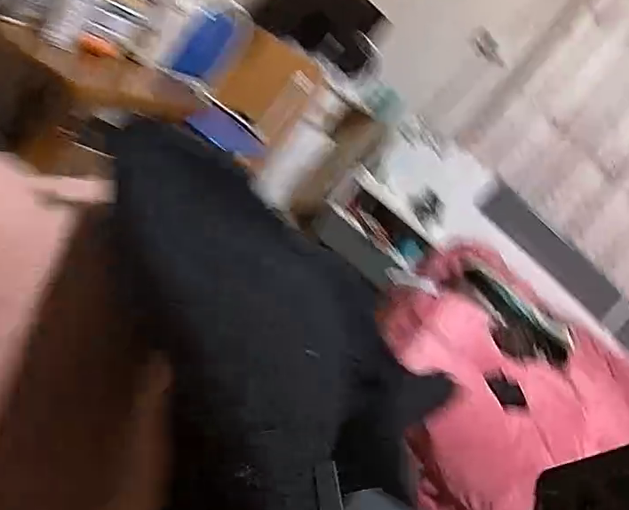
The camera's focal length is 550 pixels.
Prompt: How far is the spot at (x=499, y=115) away from the spot at (x=518, y=1)?
A) 69 centimeters
B) 34 centimeters
C) 16 centimeters
D) 8 centimeters
Response: A

Prompt: How far is the spot at (x=488, y=380) away from the spot at (x=510, y=150)?
A) 218 centimeters
B) 47 centimeters
C) 470 centimeters
D) 101 centimeters
Response: A

Prompt: How far is the spot at (x=459, y=214) away from the spot at (x=312, y=226)?
A) 41 centimeters
B) 150 centimeters
C) 78 centimeters
Response: C

Prompt: Depth estimate for the spot at (x=518, y=1), please.
A) 1062 centimeters
B) 533 centimeters
C) 2118 centimeters
D) 267 centimeters
Response: D

Prompt: Where along the depth axis is the spot at (x=312, y=226), counting from the camera?
A) 408 centimeters
B) 264 centimeters
Response: B

